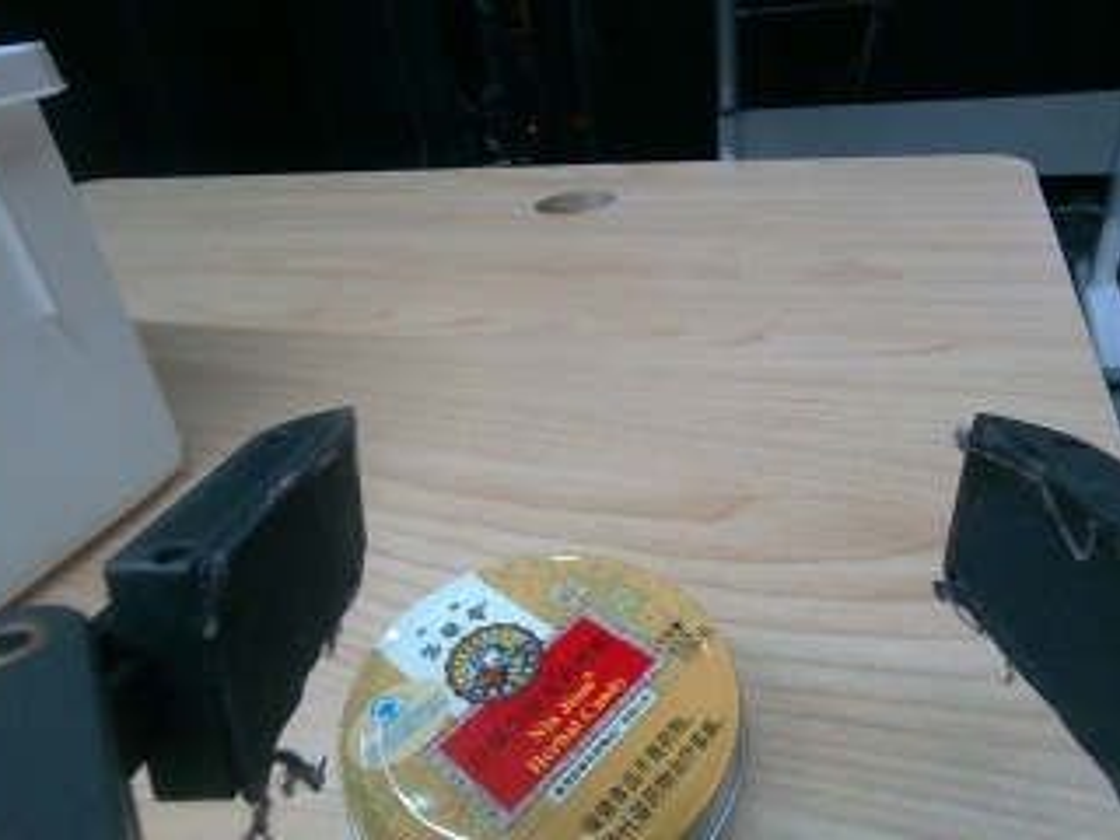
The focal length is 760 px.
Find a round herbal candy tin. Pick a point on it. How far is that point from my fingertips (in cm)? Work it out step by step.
Where the fingertips would meet: at (640, 463), depth ~ 11.2 cm
Round herbal candy tin: at (540, 726), depth ~ 12.8 cm
Ahead = object depth - fingertip depth = 12.8 - 11.2 = 1.6 cm
Right of the fingertips ~ -1.5 cm
Down from the fingertips ~ 4.5 cm
Total distance = sqrt(ahead**2 + right**2 + down**2) = sqrt(1.6**2 + (-1.5)**2 + 4.5**2) = 5.0 cm
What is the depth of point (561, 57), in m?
1.971
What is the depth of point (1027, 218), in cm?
35.7
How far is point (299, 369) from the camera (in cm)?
31.3
